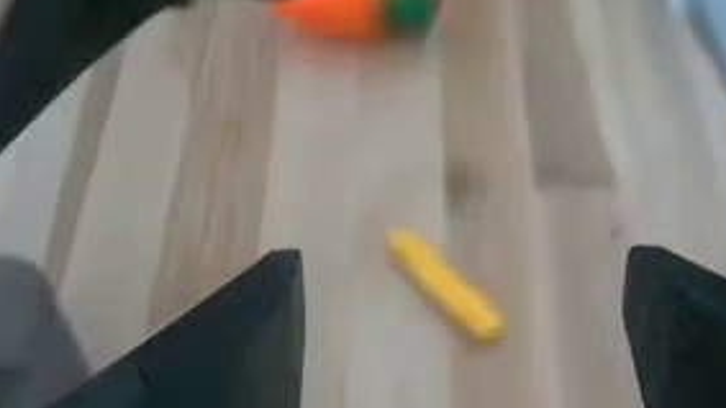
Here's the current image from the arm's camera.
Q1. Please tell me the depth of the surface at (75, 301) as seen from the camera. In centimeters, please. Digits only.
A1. 38.5

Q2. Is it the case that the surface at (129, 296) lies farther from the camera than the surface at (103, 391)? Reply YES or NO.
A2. YES

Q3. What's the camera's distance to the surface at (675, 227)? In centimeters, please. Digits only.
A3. 37.8

